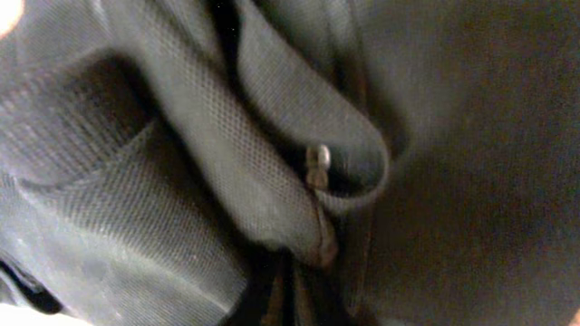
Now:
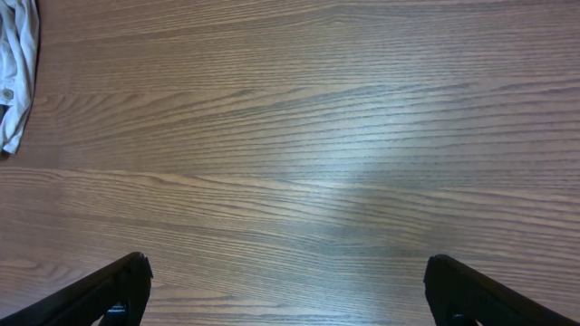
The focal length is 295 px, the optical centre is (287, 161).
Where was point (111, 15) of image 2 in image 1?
out of view
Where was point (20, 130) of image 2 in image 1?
out of view
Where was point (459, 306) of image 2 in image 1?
on the gripper
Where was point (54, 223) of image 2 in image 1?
out of view
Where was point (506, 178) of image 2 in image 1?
out of view
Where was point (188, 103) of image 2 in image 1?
out of view
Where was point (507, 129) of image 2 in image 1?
out of view
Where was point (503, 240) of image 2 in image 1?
out of view
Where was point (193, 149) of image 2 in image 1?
out of view
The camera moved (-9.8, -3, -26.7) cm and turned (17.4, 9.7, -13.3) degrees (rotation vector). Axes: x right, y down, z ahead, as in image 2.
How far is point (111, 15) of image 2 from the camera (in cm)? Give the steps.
Match in image 1: out of view, so can't triangulate
Depth by eye ≈ 46.0 cm
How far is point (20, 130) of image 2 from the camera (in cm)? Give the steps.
Match in image 1: out of view, so can't triangulate
Depth by eye ≈ 50.4 cm
